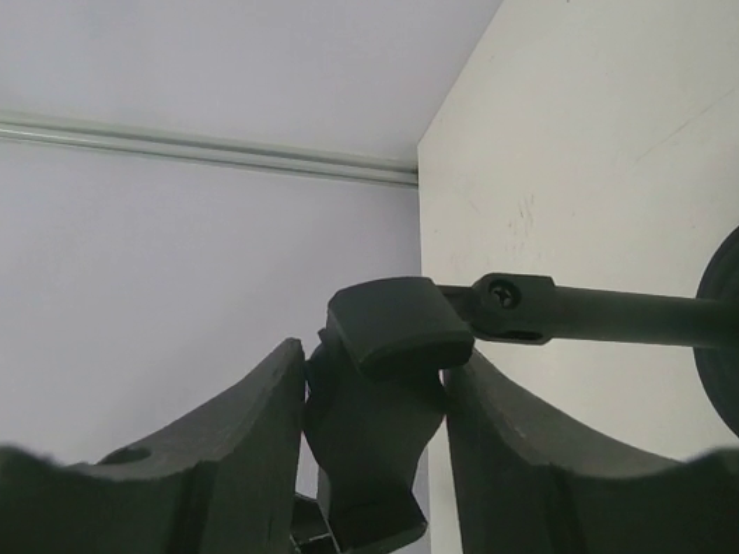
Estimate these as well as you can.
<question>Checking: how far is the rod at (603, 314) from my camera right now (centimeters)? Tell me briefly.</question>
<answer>The z-distance from the camera to the rod at (603, 314) is 17.8 cm.</answer>
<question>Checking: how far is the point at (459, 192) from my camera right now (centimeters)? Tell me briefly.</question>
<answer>The z-distance from the camera to the point at (459, 192) is 60.6 cm.</answer>
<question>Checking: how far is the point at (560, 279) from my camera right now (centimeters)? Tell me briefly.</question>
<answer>The z-distance from the camera to the point at (560, 279) is 39.8 cm.</answer>
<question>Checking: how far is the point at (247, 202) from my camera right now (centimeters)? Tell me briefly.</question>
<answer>The z-distance from the camera to the point at (247, 202) is 77.4 cm.</answer>
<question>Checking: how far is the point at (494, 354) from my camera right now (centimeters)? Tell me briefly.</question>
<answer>The z-distance from the camera to the point at (494, 354) is 49.1 cm.</answer>
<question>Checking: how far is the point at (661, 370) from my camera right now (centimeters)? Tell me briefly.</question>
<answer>The z-distance from the camera to the point at (661, 370) is 29.2 cm.</answer>
